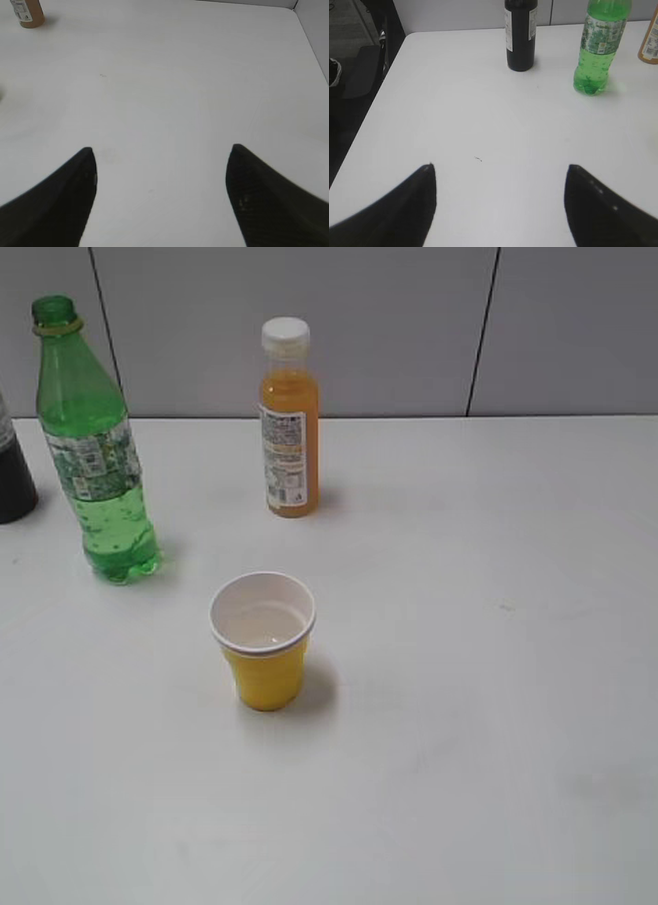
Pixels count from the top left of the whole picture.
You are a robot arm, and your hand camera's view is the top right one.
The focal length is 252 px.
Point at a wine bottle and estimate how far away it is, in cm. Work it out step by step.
Position in the image: (520, 34)
Edges: (506, 35), (535, 35)
Apparent size = 535 - 506 = 29 px
True size ~ 5.5 cm
Distance from the camera = focal length * true size / apparent size = 252 * 5.5 / 29 = 47.8 cm
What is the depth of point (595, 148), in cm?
37.9
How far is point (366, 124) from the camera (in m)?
0.43
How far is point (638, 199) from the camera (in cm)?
32.3
